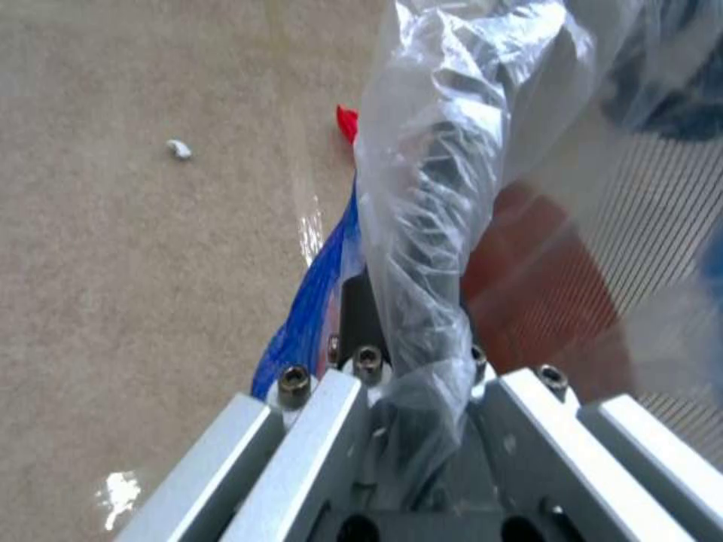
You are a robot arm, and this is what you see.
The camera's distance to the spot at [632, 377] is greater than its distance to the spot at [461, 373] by 0.110 m.
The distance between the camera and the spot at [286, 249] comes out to 0.583 m.
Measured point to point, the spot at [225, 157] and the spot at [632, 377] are 0.601 m apart.
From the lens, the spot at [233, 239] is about 0.562 m away.
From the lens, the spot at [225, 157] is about 0.627 m away.
